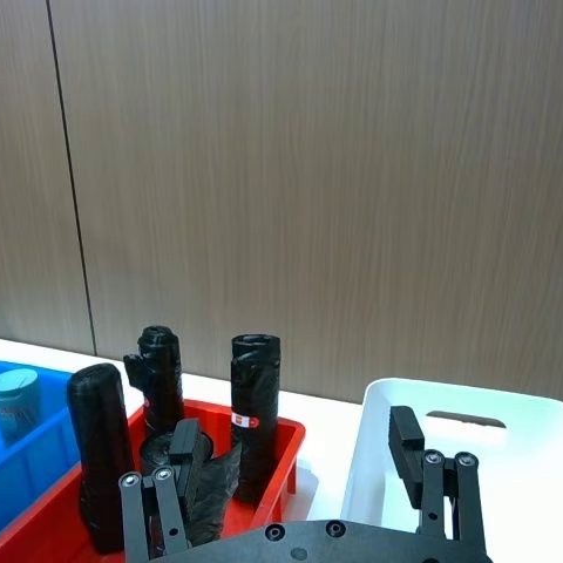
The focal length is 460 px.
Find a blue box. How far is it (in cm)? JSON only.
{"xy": [7, 477], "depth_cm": 41.5}
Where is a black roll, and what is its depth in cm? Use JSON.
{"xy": [95, 392], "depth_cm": 35.1}
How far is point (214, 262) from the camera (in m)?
0.633
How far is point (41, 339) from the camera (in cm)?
77.6
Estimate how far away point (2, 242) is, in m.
0.737
